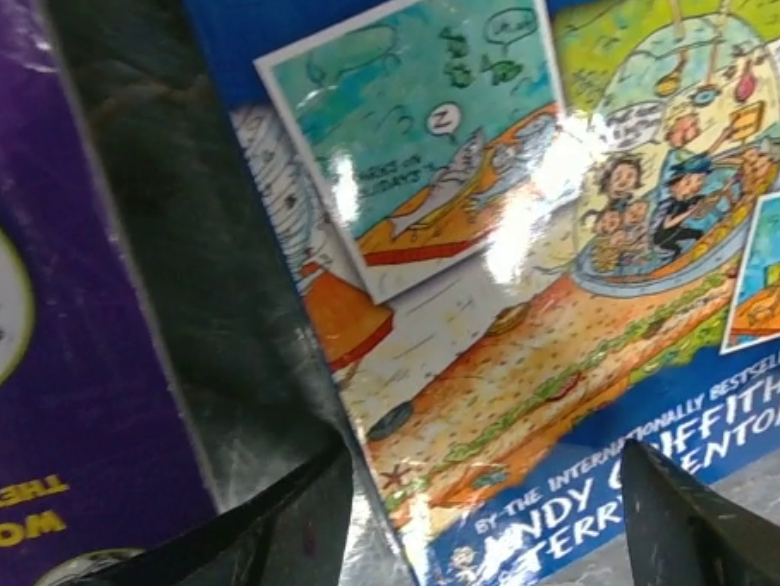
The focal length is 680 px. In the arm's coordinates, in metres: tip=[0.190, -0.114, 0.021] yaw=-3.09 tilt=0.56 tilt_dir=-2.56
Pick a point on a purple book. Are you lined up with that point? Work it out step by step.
Purple book: at (36, 306)
Spot straight below the gripper: (484, 461)
Error right in the picture ≈ -0.066 m
Error up in the picture ≈ 0.060 m
Picture right, in the arm's axes = (cos(yaw), sin(yaw)) = (cos(-3.09), sin(-3.09)) = (-0.999, -0.052)
Picture up, in the arm's axes = (-sin(yaw), cos(yaw)) = (0.052, -0.999)
Move = error right × picture right + error up × picture up = -0.066 × (-0.999, -0.052) + 0.060 × (0.052, -0.999) = (0.069, -0.057) m
Target = tip + move = (0.190, -0.114) + (0.069, -0.057) = (0.259, -0.171) m
Distance to move = √(0.069² + (-0.057)²) = 0.089 m
Lined up (within 0.02 m)? 0.089 ≥ 0.02, so no
